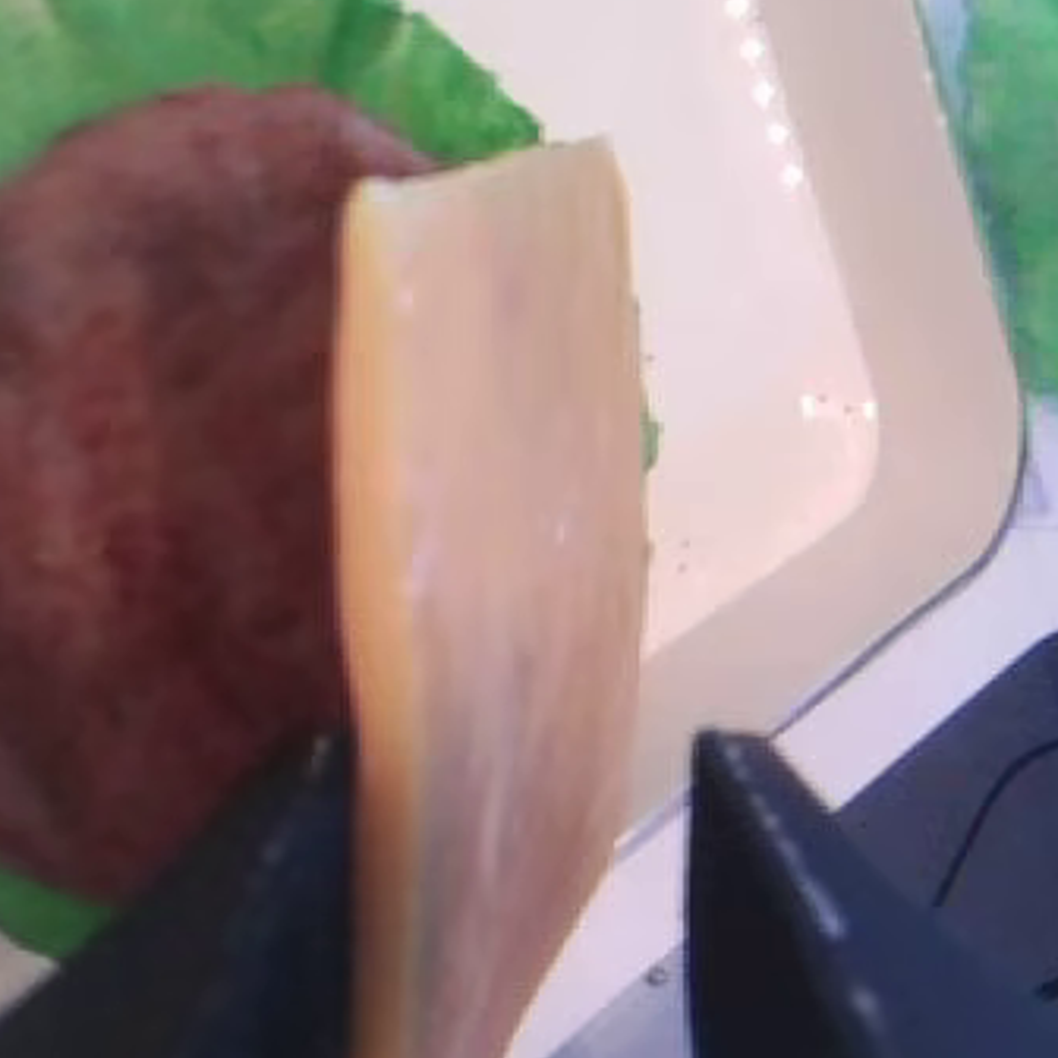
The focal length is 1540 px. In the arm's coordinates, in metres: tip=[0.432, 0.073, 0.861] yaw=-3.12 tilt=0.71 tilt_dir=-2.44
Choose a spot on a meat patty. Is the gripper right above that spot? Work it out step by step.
Meat patty: at (77, 602)
Going straight down, the gripper lands at: (286, 727)
Error right in the picture ≈ -0.023 m
Error up in the picture ≈ 0.013 m
Picture right, in the arm's axes = (cos(yaw), sin(yaw)) = (cos(-3.12), sin(-3.12)) = (-1.000, -0.022)
Picture up, in the arm's axes = (-sin(yaw), cos(yaw)) = (0.022, -1.000)
Move = error right · picture right + error up · picture up = -0.023 · (-1.000, -0.022) + 0.013 · (0.022, -1.000) = (0.023, -0.012) m
New position = tip + move = (0.432, 0.073) + (0.023, -0.012) = (0.455, 0.061) m
Length of the move = √(0.023² + (-0.012)²) = 0.026 m
Lined up (within 0.02 m)? 0.026 ≥ 0.02, so no
